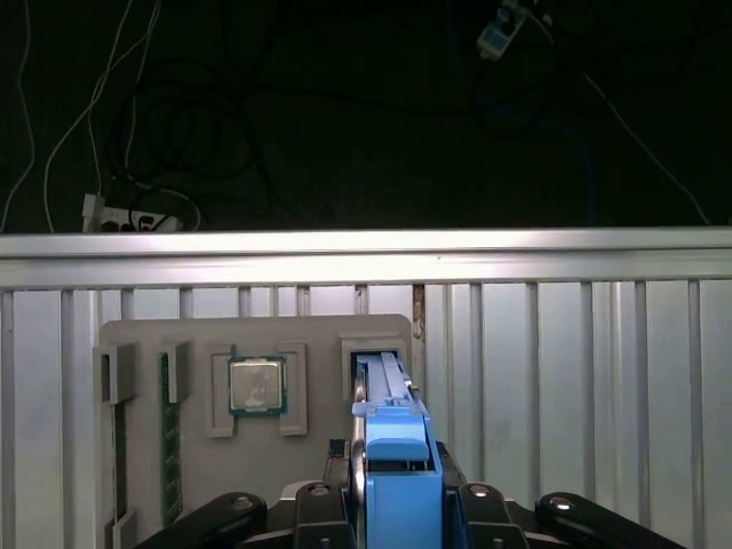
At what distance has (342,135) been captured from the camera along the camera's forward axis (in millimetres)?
1143

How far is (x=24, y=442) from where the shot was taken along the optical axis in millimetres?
301

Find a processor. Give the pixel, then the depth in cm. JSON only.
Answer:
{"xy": [256, 383], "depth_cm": 28.8}

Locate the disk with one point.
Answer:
(390, 399)

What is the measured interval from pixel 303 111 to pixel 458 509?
1152 millimetres

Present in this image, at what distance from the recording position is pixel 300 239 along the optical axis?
31.0cm

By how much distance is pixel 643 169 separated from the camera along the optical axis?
3.879ft

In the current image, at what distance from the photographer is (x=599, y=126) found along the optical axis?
46.24 inches

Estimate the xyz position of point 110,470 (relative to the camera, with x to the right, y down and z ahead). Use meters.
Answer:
(-0.164, 0.122, 0.286)

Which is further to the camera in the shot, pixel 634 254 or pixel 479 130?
pixel 479 130

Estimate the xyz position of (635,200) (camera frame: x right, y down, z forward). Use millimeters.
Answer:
(710, -210, 1182)

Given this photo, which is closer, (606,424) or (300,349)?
(300,349)

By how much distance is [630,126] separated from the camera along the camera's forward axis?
1.179m

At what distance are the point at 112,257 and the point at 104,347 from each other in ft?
0.213

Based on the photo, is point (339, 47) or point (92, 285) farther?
point (339, 47)

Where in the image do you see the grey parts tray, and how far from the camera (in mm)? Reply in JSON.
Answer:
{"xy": [148, 344], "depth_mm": 296}

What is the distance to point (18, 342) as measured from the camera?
30.1cm

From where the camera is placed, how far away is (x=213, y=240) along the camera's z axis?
0.307 meters

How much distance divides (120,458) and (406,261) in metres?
0.228

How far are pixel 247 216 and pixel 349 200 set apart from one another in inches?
10.17
